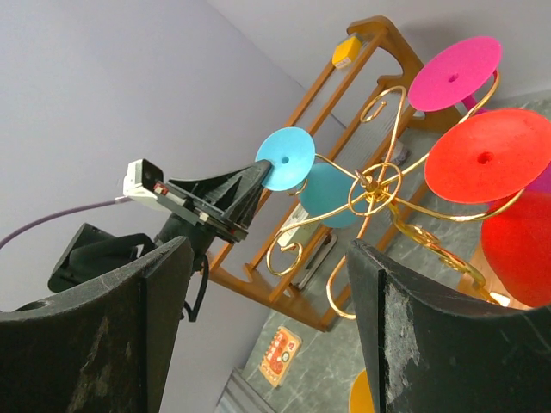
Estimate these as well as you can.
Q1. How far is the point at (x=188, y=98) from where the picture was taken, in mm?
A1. It's 754 millimeters away.

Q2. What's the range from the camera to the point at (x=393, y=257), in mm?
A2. I'd estimate 652 millimeters.

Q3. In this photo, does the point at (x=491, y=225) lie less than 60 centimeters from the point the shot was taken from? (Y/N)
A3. Y.

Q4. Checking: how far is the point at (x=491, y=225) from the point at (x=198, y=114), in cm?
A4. Straight line: 65.3 centimeters.

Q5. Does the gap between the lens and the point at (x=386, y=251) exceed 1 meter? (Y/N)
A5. N.

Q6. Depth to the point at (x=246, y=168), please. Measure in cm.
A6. Somewhere near 38.0 centimeters.

